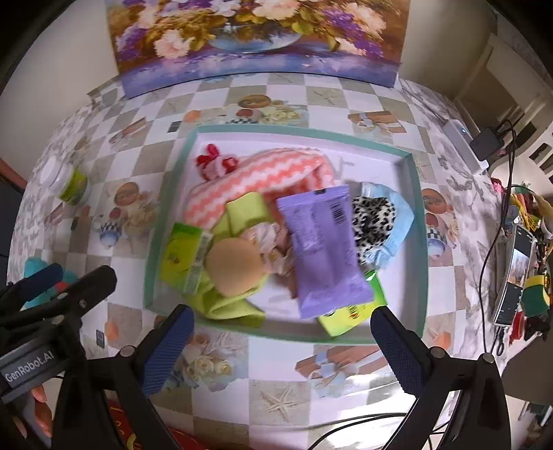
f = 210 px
### Do you have the teal-rimmed white tray in sight? Reply YES or NO.
YES

### distance from camera to point (389,239)?
199 mm

### Estimate how far from the lens the pink zigzag cloth is.
206 mm

### Point to the purple packet, then give the depth in millimetres.
(320,250), 168 mm

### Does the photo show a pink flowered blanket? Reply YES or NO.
NO

### Calculate the distance from point (344,254) to point (272,327).
105 mm

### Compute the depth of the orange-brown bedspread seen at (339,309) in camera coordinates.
not visible

